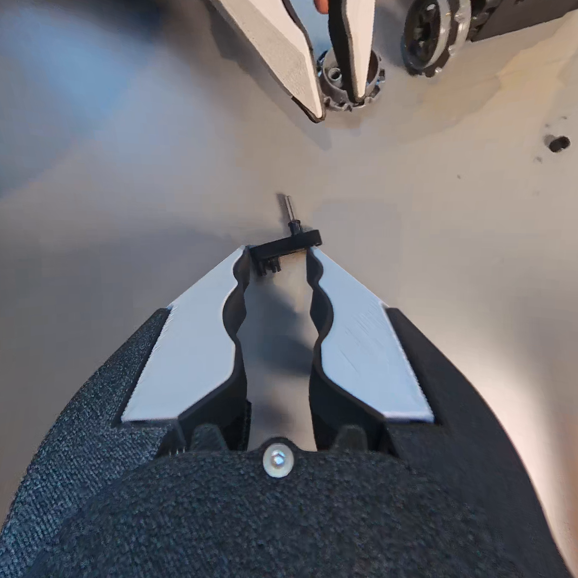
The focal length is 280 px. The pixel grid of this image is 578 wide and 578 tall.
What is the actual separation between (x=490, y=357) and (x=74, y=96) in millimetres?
284

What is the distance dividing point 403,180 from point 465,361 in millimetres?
102

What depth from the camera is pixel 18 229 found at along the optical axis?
0.539 ft

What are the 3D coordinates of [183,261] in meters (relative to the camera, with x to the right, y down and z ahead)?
(-0.060, -0.016, 0.160)

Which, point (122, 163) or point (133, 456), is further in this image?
point (122, 163)

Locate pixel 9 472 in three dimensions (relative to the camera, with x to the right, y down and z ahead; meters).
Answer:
(-0.154, 0.101, 0.157)

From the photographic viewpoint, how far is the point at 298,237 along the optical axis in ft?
0.493

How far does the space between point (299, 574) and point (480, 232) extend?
167 millimetres

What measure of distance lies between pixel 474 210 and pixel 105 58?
239 mm

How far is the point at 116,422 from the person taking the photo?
0.062 m

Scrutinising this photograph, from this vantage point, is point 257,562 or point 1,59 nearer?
point 257,562

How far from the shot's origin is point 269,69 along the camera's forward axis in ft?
0.349

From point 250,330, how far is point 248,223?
6.0 cm

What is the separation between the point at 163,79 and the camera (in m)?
0.166

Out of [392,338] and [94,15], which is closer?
[392,338]

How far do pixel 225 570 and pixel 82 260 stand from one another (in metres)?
0.174

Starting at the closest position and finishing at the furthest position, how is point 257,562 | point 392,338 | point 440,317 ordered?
point 257,562 → point 392,338 → point 440,317

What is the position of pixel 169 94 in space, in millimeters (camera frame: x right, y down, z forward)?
(-73, -119, 165)

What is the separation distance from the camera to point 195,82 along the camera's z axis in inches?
6.49

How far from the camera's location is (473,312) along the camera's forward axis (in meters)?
0.152

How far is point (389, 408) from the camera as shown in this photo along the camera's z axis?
66mm

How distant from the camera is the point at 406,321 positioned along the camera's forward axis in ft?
0.297

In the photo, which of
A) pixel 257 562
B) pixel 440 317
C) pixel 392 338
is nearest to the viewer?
pixel 257 562
